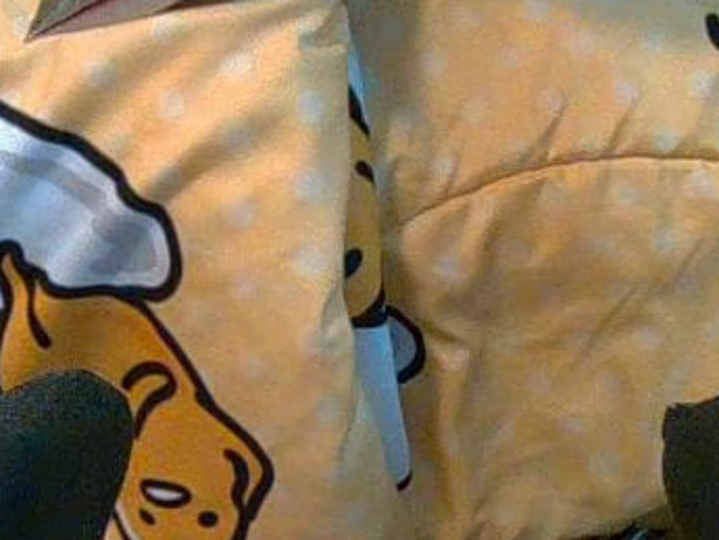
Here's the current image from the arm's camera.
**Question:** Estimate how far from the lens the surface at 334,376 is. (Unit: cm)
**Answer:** 29.9 cm

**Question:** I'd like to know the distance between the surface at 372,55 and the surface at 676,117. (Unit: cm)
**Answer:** 12.6 cm

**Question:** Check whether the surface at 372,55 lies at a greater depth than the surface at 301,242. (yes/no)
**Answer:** yes

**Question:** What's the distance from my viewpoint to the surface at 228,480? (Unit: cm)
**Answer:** 32.9 cm

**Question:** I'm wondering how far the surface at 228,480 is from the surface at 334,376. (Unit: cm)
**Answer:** 6.9 cm

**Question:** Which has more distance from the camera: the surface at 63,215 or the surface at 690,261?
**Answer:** the surface at 690,261

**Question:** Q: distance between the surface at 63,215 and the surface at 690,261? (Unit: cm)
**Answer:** 25.3 cm

